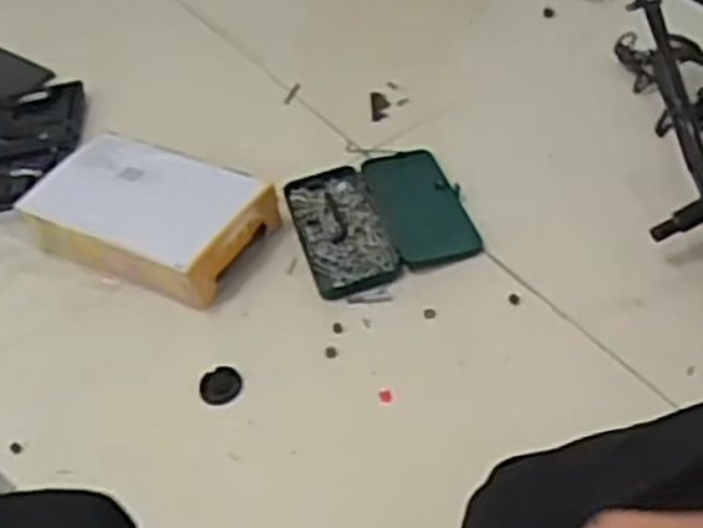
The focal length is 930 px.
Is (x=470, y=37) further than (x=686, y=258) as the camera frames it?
Yes

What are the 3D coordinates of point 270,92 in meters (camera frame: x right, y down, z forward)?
(-0.164, -0.350, 1.882)

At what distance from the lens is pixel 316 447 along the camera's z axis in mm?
1134

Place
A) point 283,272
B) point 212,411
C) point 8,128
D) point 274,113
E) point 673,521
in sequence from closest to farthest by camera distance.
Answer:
point 673,521, point 212,411, point 283,272, point 8,128, point 274,113

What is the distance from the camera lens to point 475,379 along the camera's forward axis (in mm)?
1167

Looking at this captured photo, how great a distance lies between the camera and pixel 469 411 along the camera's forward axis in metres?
1.14

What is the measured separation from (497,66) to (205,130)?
73.9cm

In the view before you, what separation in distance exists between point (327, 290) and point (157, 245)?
0.30 metres

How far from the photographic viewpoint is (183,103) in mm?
2001

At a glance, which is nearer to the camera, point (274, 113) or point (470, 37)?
point (470, 37)

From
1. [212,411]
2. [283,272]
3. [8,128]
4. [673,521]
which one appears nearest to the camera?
[673,521]

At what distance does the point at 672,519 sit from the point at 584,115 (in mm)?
1253

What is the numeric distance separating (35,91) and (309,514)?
39.06 inches

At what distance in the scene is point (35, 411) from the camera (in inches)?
46.65

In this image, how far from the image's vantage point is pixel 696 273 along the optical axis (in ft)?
4.00

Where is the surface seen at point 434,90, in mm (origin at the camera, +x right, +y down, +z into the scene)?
(144, -299, 1580)

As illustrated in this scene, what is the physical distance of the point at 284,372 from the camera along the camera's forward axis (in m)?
1.20

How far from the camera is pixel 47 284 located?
4.544ft

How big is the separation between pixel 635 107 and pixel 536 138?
0.17 m

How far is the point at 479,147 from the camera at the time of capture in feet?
4.87

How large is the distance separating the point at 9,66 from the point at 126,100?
0.32 metres

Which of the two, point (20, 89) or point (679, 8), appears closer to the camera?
point (679, 8)

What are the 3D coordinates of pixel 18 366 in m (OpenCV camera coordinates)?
(-0.427, 0.130, 1.208)
